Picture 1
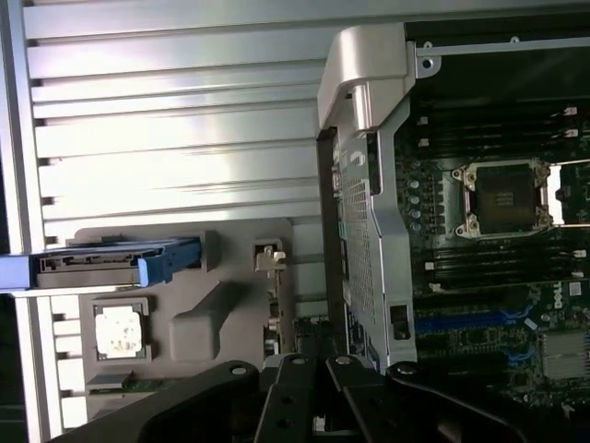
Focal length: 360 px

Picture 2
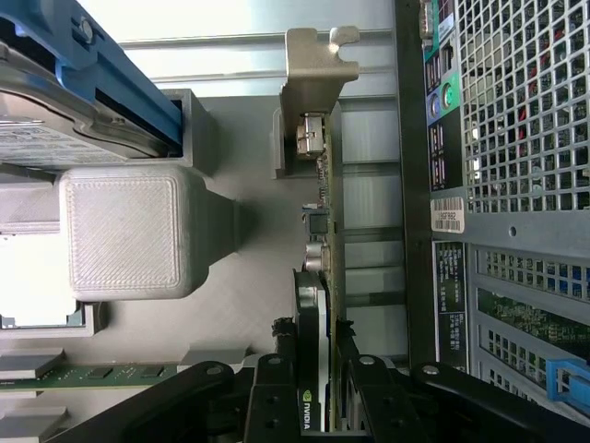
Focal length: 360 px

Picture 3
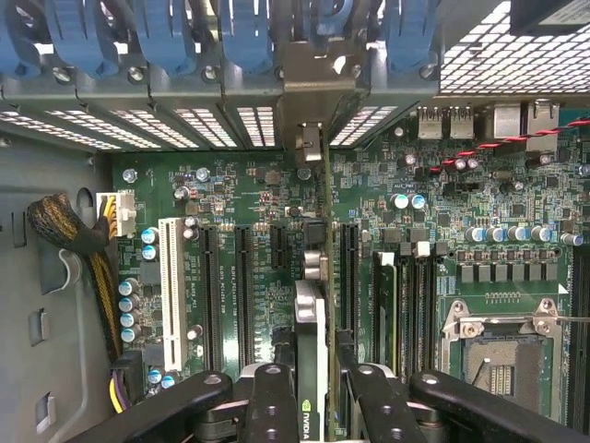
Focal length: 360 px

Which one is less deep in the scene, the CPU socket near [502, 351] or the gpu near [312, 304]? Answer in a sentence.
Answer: The gpu sits closer.
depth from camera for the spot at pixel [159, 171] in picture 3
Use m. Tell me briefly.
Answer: Roughly 0.209 m.
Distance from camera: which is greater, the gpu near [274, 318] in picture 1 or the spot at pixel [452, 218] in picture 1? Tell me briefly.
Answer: Looks like the spot at pixel [452, 218] in picture 1.
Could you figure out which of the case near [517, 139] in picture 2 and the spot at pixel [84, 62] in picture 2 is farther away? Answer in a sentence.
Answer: I think the case near [517, 139] in picture 2.
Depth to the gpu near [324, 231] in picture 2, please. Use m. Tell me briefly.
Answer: Roughly 0.150 m from the viewpoint.
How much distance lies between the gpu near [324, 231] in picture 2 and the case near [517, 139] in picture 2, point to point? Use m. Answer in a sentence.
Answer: I'd say 0.077 m.
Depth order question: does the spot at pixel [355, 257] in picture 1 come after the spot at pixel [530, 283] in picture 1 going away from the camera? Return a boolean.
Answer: false
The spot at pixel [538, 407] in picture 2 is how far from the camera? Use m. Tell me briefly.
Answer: 0.083 m or so.
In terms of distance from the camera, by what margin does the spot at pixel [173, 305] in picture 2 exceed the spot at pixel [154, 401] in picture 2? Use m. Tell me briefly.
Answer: Around 0.131 m, I think.
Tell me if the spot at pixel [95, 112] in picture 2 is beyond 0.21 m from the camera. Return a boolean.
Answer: false
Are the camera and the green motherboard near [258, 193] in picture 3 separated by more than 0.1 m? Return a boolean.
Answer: true
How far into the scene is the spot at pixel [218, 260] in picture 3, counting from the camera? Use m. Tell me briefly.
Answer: Close to 0.212 m.
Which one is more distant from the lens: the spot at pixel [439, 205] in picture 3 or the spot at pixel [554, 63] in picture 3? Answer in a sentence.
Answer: The spot at pixel [439, 205] in picture 3 is farther.
